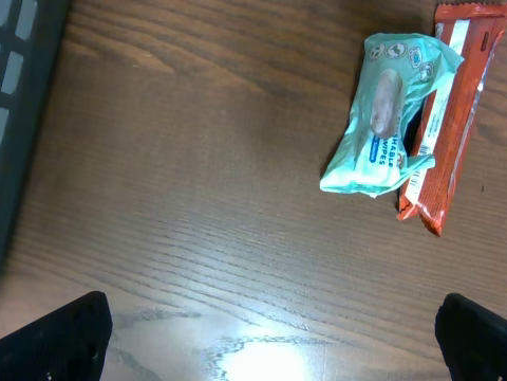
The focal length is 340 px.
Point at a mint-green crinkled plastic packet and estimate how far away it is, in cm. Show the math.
Location: (412, 64)
Opposite edges: (370, 195), (420, 35)
Size in the image = √((420 - 370)² + (195 - 35)²) = 168 px
Physical size ≈ 10.9 cm
Distance from the camera = focal length · physical size / size in the image = 340 · 10.9 / 168 = 22.1 cm
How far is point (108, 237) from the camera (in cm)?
27.2
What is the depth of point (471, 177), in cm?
26.7
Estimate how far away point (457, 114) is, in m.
0.233
